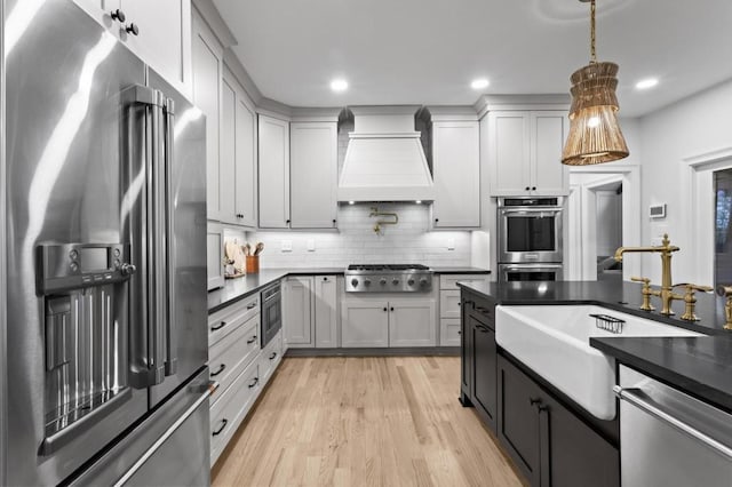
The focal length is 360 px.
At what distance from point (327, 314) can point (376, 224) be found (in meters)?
1.26

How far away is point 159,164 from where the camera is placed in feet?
3.14

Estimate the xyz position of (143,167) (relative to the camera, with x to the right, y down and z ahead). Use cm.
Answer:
(-57, -19, 93)

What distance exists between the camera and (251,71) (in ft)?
10.8

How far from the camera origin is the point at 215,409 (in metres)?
1.89

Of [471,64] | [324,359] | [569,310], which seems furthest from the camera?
[324,359]

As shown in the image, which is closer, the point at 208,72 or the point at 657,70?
the point at 208,72

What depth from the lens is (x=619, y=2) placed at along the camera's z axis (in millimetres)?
2359

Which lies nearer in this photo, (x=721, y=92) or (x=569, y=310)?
(x=569, y=310)

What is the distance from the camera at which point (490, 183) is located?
155 inches

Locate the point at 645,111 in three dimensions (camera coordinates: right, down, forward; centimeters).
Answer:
(331, -156, 430)

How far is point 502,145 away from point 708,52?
1.72 meters

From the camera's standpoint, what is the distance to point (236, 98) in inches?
126

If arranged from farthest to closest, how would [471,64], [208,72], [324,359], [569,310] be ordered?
[324,359], [471,64], [208,72], [569,310]

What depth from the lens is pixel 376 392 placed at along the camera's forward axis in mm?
2943

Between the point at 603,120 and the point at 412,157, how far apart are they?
8.04 feet

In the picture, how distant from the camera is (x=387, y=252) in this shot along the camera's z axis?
14.7 feet

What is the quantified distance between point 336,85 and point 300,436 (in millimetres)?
3038

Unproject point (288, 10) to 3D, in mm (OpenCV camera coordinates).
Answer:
(-514, -1549, 2422)

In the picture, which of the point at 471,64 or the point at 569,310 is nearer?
the point at 569,310

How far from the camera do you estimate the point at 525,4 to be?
2.39 meters

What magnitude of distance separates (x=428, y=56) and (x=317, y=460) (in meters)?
3.06

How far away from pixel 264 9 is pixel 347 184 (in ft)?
6.41
